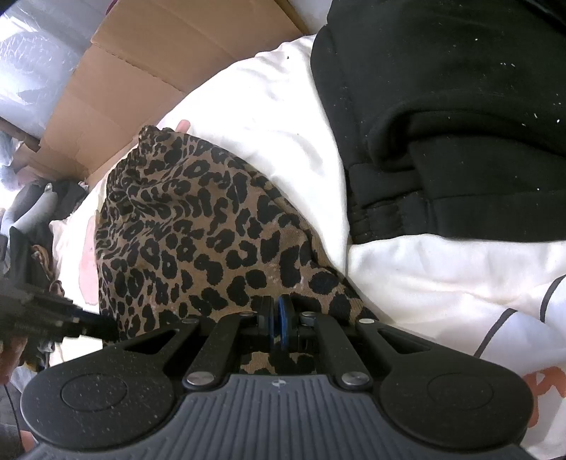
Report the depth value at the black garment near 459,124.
0.091 metres
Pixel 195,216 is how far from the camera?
0.211 metres
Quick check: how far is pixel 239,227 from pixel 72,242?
0.522 metres
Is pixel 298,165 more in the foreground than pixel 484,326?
no
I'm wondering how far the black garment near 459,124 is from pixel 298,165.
0.109 metres
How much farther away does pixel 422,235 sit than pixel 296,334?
0.023 metres
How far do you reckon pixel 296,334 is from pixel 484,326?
0.088 metres
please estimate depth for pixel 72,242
0.460 metres
